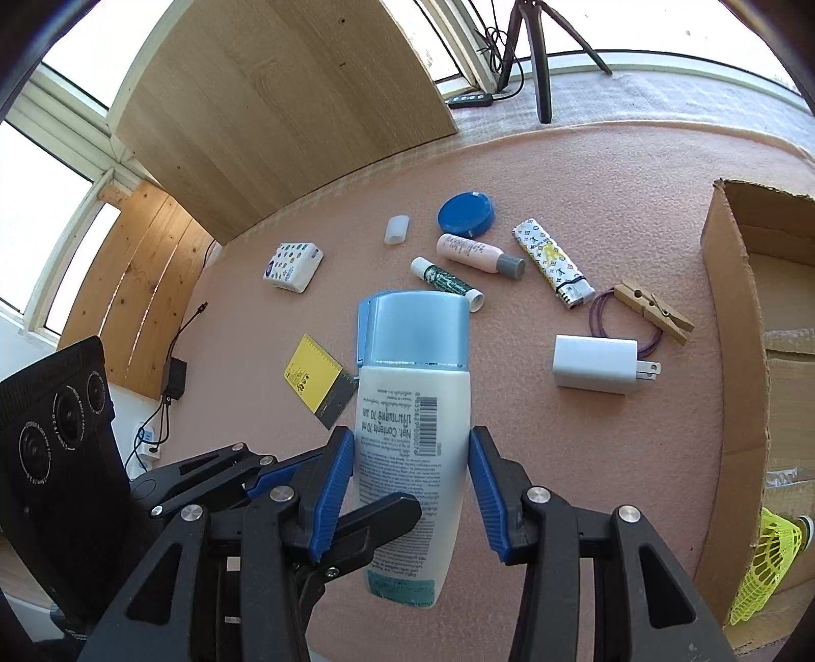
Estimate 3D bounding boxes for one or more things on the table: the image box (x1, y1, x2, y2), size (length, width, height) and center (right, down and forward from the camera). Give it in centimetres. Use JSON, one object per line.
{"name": "white power adapter", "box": [552, 335, 661, 394], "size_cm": [6.2, 2.5, 3.5], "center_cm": [11.2, 2.1, 14.8]}
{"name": "wooden clothespin", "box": [614, 278, 695, 346], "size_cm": [5.8, 2.1, 1.5], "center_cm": [15.4, -1.5, 15.2]}
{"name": "pink bottle", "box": [437, 234, 525, 280], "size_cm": [7.1, 1.9, 2.0], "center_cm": [5.5, -5.5, 23.1]}

